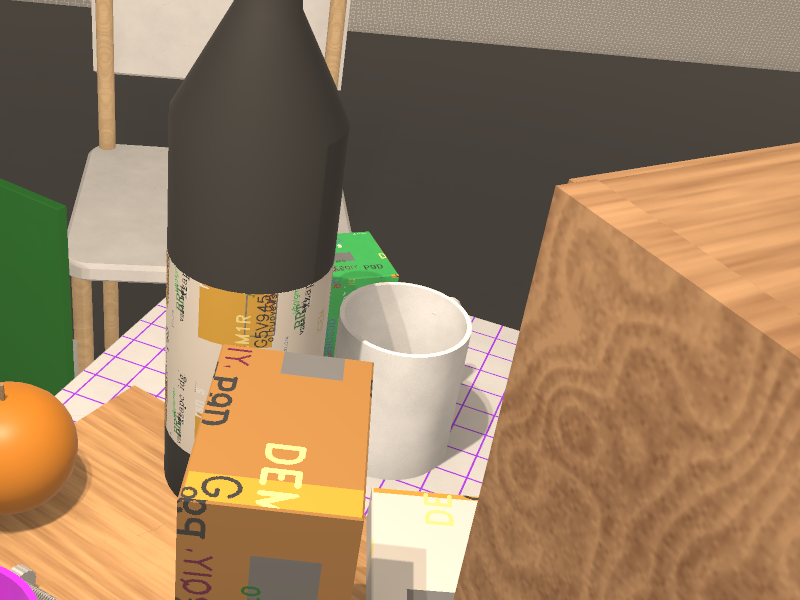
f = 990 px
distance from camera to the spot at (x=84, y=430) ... 61.5 cm.
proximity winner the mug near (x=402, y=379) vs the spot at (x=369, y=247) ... The mug near (x=402, y=379).
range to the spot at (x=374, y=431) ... 59.9 cm.
